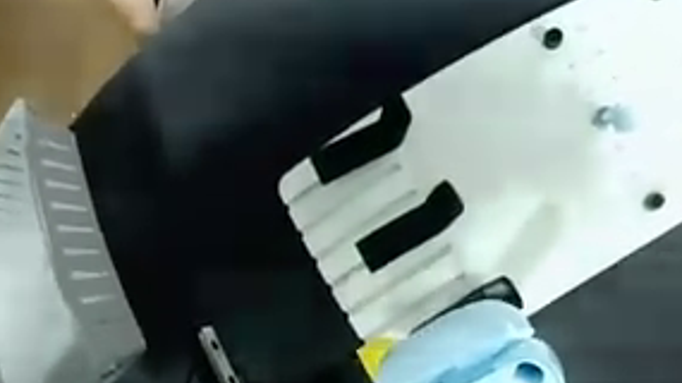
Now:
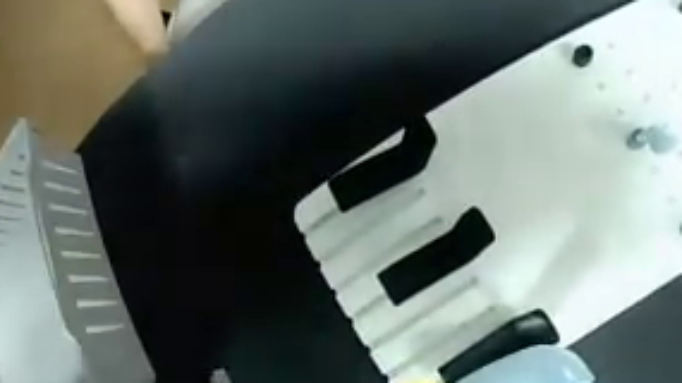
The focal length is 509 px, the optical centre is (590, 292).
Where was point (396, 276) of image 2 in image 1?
[372, 245]
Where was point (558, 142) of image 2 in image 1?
[528, 120]
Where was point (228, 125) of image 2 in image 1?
[217, 103]
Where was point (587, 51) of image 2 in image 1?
[557, 34]
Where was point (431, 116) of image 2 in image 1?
[407, 94]
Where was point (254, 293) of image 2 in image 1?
[241, 262]
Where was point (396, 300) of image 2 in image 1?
[372, 268]
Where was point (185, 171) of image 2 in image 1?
[175, 147]
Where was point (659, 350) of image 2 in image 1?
[621, 319]
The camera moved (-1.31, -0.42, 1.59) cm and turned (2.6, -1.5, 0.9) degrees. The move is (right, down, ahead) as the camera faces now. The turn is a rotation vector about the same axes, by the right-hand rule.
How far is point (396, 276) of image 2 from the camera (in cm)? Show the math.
In image 1: (372, 245)
Lens distortion: too large to triangulate
Depth ~ 25.5 cm
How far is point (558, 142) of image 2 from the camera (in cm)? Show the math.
In image 1: (528, 120)
Lens distortion: too large to triangulate
Depth ~ 28.4 cm
